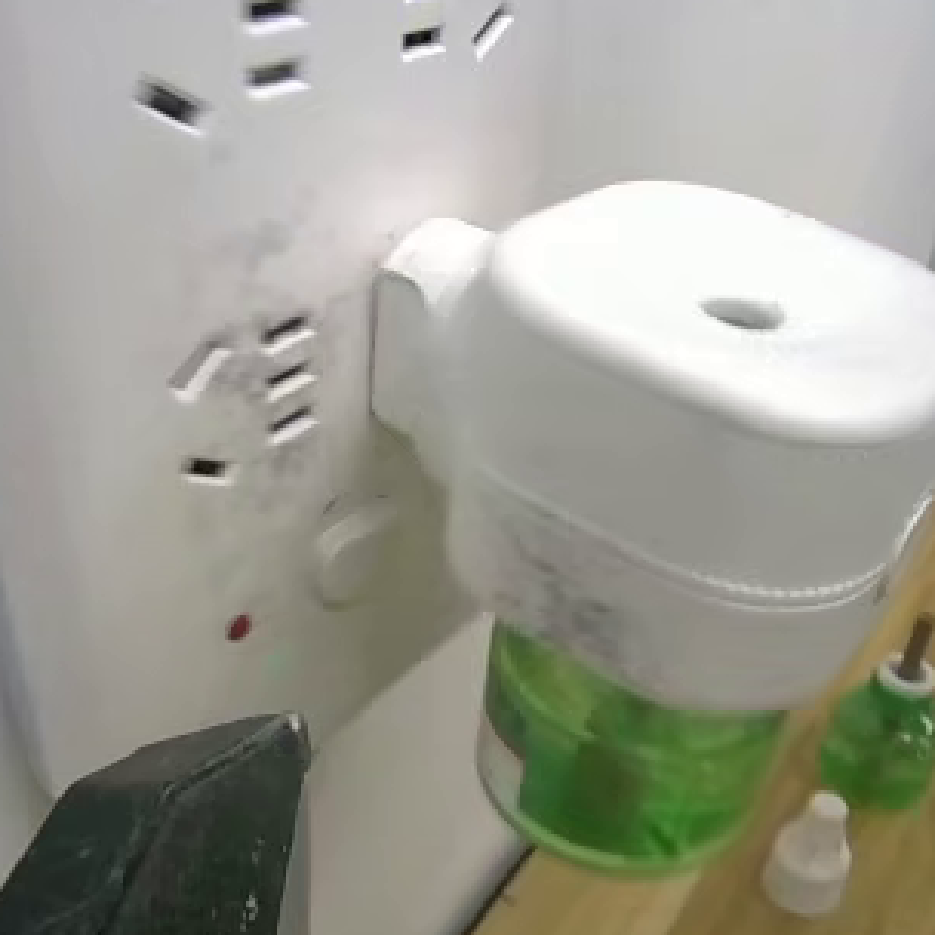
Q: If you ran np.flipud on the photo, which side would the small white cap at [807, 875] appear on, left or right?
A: Right.
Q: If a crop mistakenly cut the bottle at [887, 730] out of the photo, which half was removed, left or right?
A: Right.
